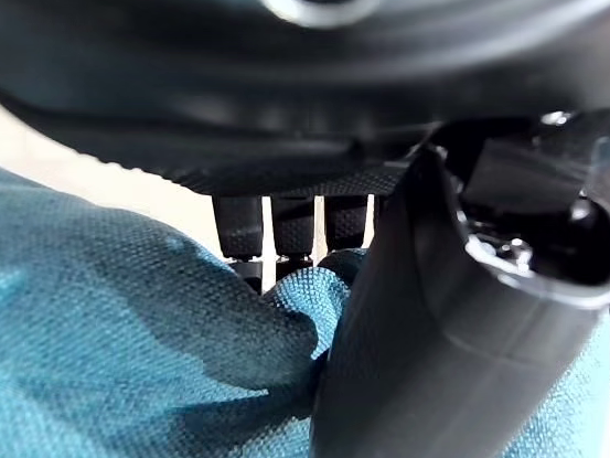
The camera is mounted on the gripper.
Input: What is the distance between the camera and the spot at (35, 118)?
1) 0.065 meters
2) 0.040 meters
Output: 1) 0.065 meters
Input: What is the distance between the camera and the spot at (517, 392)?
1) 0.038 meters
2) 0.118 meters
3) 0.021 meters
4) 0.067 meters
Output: 4) 0.067 meters
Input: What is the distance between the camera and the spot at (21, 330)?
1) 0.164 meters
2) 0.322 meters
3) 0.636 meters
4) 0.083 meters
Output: 4) 0.083 meters
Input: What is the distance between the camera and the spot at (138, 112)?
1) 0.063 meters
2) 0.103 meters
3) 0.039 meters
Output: 1) 0.063 meters
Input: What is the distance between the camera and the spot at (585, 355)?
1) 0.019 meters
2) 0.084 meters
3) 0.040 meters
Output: 2) 0.084 meters
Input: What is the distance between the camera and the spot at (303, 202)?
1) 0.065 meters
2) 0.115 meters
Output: 2) 0.115 meters
